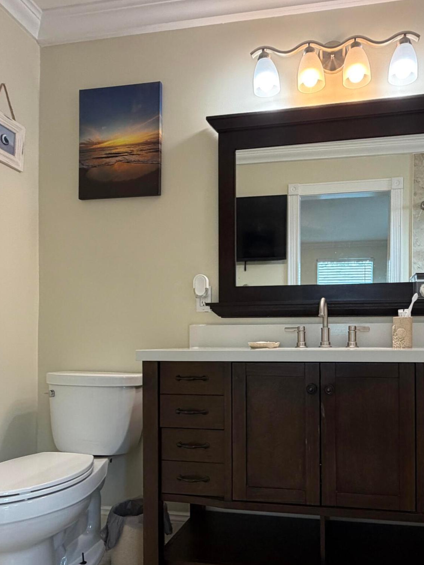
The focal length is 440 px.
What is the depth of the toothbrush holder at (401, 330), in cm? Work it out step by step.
Endpoints: (402, 316), (402, 348)
Real size ≈ 11.6 cm
Apparent size = 348 - 316 = 32 px
Depth = focal length · real size / apparent size = 440 · 11.6 / 32 = 159.5 cm
